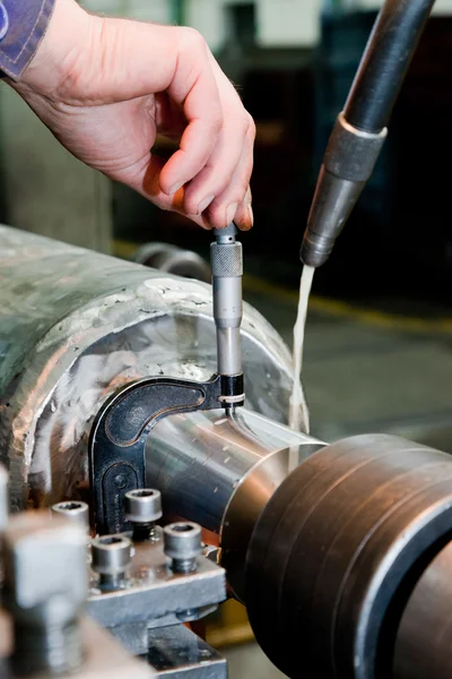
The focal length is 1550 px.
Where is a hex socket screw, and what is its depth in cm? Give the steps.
Location: (111, 559)
Opposite edges: (111, 589), (112, 535)
Size in pixels = sqrt((112 - 111)^2 + (589 - 535)^2) = 54 px
Physical size ≈ 2.6 cm
Distance = focal length * physical size / size in pixels = 1550 * 2.6 / 54 = 74.6 cm
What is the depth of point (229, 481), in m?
0.882
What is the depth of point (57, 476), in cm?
98.8
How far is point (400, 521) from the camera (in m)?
0.761
